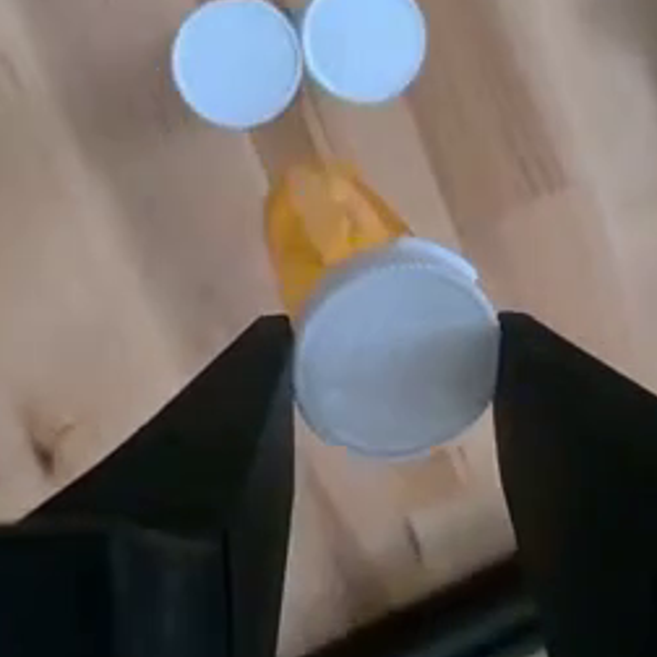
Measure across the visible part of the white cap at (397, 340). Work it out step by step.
Actual span ≈ 2.7 cm
Endpoints: (387, 458), (407, 237)
Span in pixels = √((407 - 387)² + (458 - 237)²) = 222 px
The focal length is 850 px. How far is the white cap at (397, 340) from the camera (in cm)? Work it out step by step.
Distance = focal length × actual span / span in pixels = 850 × 2.7 / 222 = 10.3 cm
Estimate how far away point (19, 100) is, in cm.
22.5
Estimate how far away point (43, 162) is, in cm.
22.8
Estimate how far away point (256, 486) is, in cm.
7.0
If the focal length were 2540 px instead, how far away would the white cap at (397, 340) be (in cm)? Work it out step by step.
Distance = focal length × actual span / span in pixels = 2540 × 2.7 / 222 = 30.9 cm
